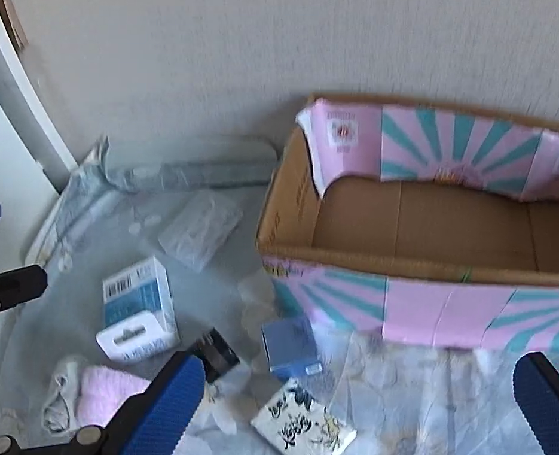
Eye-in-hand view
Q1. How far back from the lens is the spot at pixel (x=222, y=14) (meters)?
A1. 0.292

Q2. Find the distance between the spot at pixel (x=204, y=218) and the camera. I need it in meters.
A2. 0.388

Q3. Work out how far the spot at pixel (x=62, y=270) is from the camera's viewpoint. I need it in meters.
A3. 0.404

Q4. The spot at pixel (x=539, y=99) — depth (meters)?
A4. 0.260

